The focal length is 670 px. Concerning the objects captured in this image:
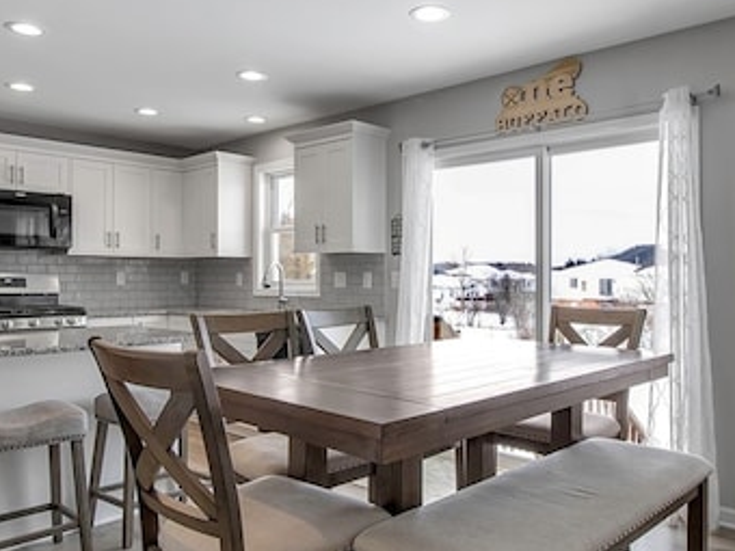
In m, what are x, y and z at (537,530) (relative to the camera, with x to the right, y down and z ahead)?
(0.38, 0.58, 1.49)

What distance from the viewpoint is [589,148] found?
148 inches

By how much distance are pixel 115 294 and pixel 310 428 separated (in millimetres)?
4899

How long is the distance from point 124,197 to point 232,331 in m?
3.55

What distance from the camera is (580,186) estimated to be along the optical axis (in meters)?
3.80

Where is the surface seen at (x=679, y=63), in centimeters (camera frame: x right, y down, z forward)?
(154, -104, 327)

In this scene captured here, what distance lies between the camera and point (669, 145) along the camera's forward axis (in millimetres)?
3204

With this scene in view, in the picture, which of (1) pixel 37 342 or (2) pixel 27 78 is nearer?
(1) pixel 37 342

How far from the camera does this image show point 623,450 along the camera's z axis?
2.09m

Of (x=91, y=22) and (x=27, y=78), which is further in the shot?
(x=27, y=78)

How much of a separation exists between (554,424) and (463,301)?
2.02 meters

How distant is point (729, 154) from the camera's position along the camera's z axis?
3.09 metres

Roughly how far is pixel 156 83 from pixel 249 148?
5.25 ft

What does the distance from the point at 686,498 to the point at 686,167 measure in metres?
1.77

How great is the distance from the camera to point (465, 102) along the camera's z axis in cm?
424

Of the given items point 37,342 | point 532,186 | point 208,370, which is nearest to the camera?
point 208,370

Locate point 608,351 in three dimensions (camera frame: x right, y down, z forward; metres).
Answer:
(0.93, 0.29, 2.55)

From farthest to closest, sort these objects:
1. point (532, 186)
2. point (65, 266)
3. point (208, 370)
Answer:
point (65, 266), point (532, 186), point (208, 370)

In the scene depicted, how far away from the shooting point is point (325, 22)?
3.23 metres

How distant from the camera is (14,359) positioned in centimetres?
292

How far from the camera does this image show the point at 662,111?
3.25 metres

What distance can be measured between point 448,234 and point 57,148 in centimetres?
309
